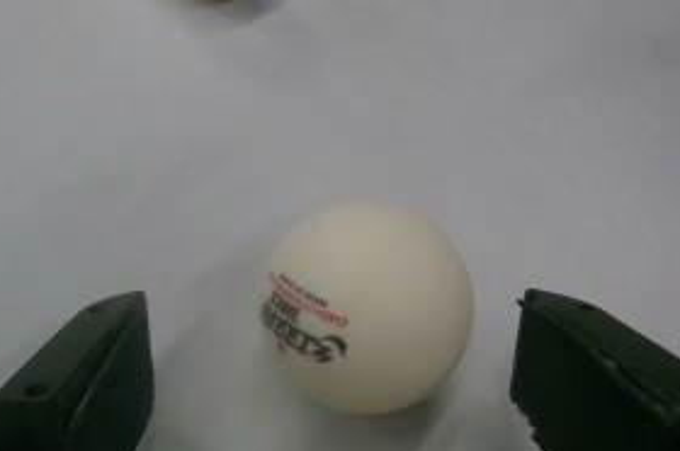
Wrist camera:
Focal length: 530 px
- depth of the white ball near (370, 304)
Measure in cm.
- Somewhere near 8.4 cm.
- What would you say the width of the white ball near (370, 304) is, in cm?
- It's about 3.6 cm across.
